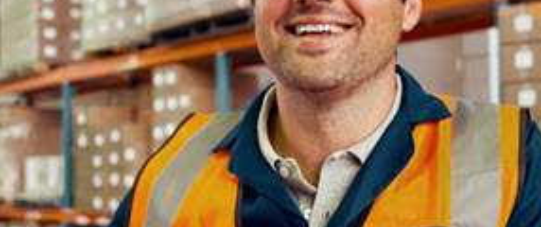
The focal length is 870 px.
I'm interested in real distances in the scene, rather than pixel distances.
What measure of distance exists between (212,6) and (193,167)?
13.4 feet

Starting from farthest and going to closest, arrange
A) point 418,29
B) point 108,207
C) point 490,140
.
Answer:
point 108,207 > point 418,29 > point 490,140

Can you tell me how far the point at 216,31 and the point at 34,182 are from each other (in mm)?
3418

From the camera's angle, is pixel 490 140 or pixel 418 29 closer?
pixel 490 140

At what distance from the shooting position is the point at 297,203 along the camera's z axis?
5.06 ft

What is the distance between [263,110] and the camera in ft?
5.51

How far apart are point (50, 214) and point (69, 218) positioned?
1.37 ft

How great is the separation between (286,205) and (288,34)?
296 millimetres

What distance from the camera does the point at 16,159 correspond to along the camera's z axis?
8.86m

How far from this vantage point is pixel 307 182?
157cm

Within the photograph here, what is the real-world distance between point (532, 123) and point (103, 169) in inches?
239

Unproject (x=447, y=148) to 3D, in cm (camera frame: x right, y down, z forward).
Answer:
(28, 6, 142)

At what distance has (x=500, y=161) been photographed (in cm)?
136

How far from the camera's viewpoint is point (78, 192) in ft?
24.7

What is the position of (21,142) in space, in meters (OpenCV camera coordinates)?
(-2.59, 0.30, 8.86)

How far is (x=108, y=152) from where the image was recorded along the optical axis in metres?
7.10

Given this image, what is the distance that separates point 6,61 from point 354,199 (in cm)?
769

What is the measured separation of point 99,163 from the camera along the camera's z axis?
23.8 ft

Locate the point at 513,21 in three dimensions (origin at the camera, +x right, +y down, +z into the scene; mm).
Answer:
(1160, -439, 4235)

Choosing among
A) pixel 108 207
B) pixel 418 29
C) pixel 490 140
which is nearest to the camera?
pixel 490 140

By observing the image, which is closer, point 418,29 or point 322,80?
point 322,80

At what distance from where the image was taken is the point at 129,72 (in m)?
7.86

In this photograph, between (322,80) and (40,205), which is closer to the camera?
(322,80)
